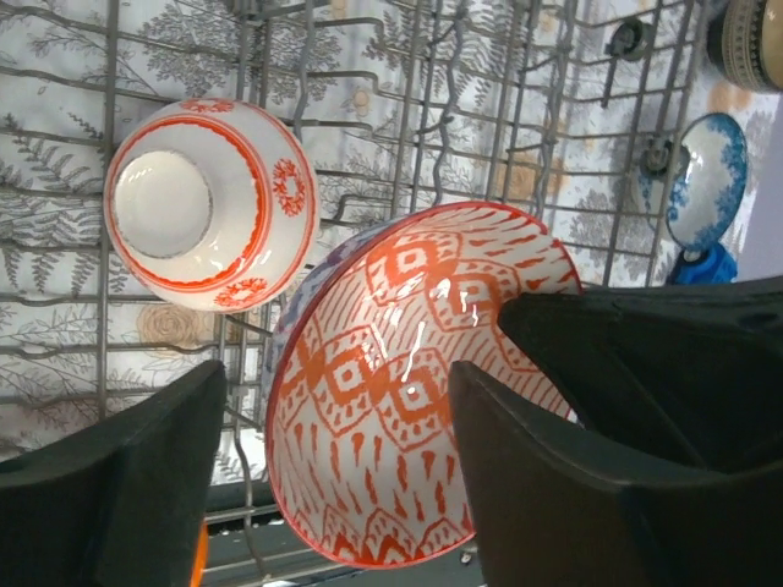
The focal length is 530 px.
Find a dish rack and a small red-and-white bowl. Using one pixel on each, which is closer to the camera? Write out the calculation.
Dish rack: at (469, 78), depth ≈ 38.6 cm
Small red-and-white bowl: at (209, 186), depth ≈ 22.1 cm
Depths: 22.1 < 38.6
Closer: small red-and-white bowl
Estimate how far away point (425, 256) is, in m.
0.184
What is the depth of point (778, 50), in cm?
46.0
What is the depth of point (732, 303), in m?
0.146
